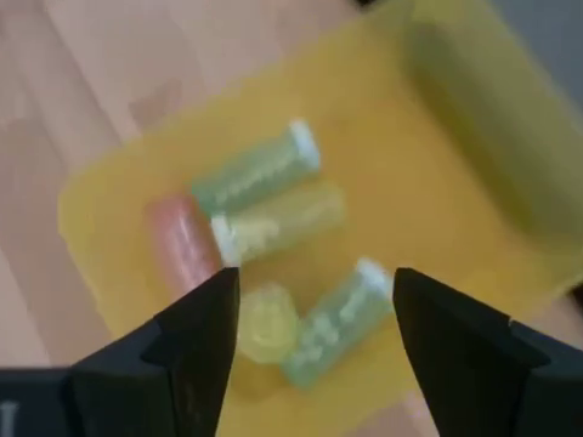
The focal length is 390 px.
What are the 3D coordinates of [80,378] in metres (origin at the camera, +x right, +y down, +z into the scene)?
(-0.020, 0.015, 0.036)

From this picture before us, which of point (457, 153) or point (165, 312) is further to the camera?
point (457, 153)

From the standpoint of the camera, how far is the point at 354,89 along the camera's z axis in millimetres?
214

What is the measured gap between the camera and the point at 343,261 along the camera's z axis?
201mm

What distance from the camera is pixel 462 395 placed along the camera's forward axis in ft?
0.24

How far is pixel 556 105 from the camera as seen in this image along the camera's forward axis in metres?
0.16

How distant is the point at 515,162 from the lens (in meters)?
0.20

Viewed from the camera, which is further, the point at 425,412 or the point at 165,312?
the point at 425,412

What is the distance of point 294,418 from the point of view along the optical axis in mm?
185

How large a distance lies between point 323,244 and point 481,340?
135 mm

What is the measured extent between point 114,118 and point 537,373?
221 mm

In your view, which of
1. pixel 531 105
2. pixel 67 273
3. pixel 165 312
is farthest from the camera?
pixel 67 273

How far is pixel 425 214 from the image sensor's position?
8.10 inches

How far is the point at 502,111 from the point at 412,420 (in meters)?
0.15

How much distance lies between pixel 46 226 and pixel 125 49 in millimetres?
109

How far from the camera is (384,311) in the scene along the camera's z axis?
184mm

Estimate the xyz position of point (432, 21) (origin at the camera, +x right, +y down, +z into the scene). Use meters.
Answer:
(0.066, -0.093, 0.186)

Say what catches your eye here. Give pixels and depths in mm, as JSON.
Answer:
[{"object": "yellow bin", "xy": [462, 145], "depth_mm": 211}]
